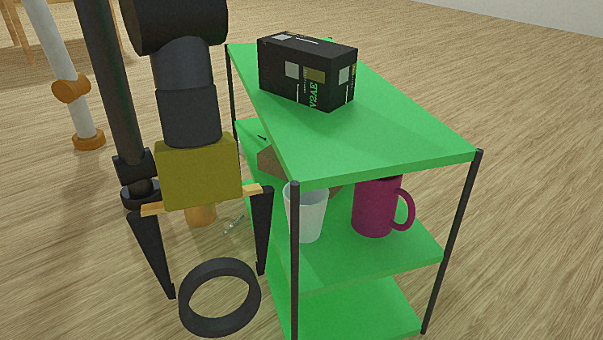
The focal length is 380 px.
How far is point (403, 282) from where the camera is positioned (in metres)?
0.74

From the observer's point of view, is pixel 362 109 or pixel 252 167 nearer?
pixel 362 109

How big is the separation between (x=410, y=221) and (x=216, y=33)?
0.35 m

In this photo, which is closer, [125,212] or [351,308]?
[351,308]

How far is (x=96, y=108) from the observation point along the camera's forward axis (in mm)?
1375

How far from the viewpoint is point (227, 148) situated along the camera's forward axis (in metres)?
0.39

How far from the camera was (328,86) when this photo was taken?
1.649ft

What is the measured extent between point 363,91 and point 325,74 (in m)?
0.12

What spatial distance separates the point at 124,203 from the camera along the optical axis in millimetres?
910

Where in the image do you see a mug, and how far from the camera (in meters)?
(379, 206), 0.540 meters

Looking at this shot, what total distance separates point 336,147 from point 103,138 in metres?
0.96

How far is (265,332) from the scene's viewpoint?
65.9 centimetres

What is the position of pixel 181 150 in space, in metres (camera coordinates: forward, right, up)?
(0.374, -0.118, 0.019)

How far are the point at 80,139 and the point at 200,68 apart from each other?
94.0 centimetres

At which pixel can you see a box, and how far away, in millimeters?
(307,70), 514 millimeters

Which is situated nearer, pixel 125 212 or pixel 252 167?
pixel 252 167

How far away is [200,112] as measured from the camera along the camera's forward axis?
365mm

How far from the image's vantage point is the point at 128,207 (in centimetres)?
90.7

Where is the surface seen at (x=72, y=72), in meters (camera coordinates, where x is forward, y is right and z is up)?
(1.031, -0.617, 0.264)
